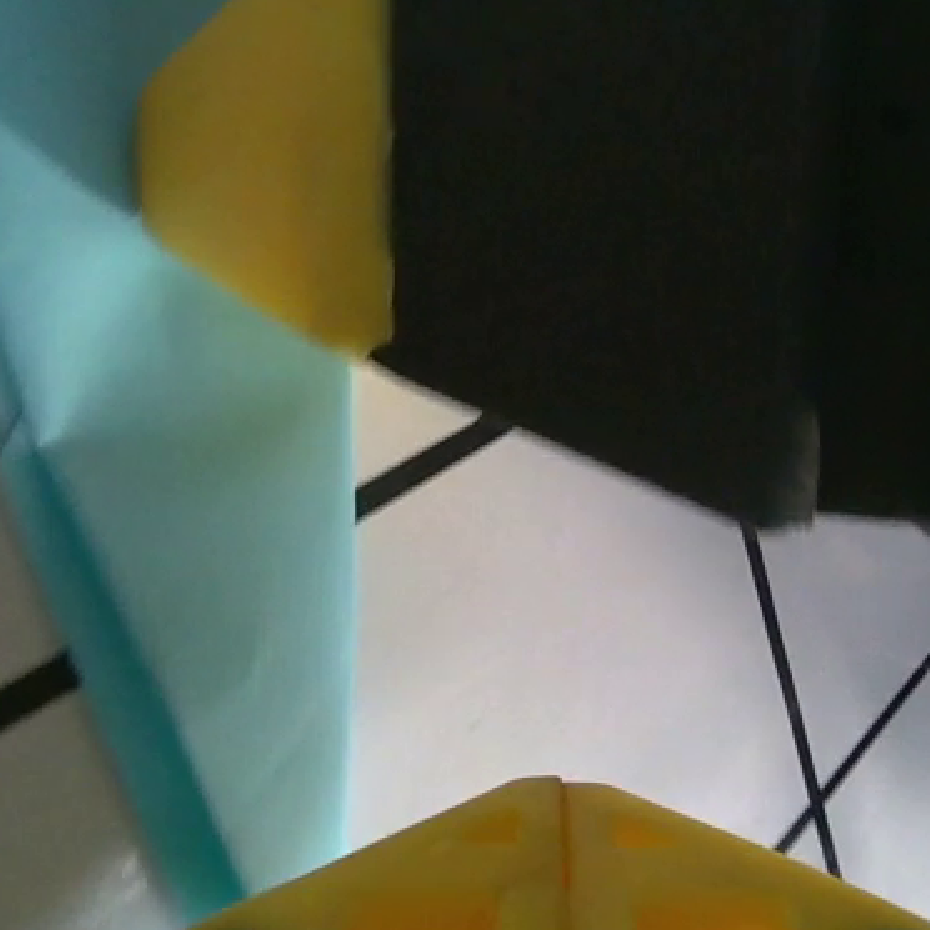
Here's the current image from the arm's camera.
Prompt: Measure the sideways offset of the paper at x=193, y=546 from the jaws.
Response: 3.8 cm to the left

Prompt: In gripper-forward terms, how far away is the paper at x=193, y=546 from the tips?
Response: roughly 2.1 cm

